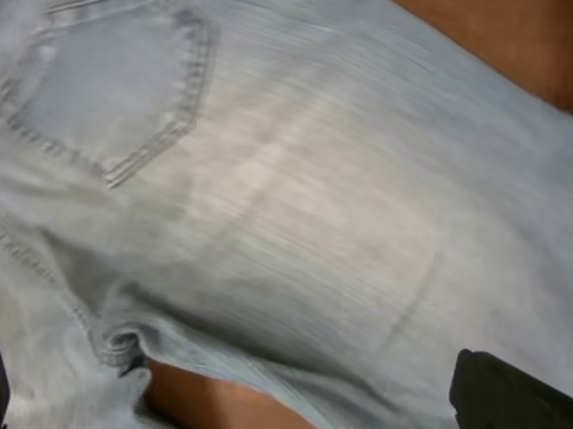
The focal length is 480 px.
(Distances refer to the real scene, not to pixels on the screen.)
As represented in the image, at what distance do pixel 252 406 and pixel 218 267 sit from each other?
0.085 metres

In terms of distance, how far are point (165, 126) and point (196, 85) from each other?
3.2 centimetres

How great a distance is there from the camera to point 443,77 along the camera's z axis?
0.270 meters

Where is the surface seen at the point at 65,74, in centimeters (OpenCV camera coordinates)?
(-14.4, -9.2, 29.8)

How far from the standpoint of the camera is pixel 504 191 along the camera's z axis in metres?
0.269

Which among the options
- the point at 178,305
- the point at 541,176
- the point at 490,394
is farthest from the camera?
the point at 178,305

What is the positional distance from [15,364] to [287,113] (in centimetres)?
24.2

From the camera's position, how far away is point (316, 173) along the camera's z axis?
280 mm

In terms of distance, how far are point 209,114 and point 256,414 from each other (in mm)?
182

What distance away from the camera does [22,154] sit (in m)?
0.301

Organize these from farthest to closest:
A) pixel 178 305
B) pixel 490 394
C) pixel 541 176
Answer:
pixel 178 305
pixel 541 176
pixel 490 394

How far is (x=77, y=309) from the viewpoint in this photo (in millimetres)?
297

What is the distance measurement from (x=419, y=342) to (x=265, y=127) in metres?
0.149

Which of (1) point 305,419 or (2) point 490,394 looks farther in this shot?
(1) point 305,419

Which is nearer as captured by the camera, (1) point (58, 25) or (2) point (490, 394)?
(2) point (490, 394)

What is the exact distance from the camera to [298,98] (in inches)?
11.03

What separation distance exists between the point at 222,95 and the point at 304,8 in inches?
2.74

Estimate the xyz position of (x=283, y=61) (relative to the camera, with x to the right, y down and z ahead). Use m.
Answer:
(-0.002, -0.090, 0.281)

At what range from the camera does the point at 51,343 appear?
302mm

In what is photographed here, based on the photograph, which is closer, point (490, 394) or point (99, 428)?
point (490, 394)

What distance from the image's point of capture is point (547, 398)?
0.250 feet

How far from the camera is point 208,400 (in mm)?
292

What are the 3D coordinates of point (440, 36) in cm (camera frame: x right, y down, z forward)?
(8.4, -9.9, 27.0)
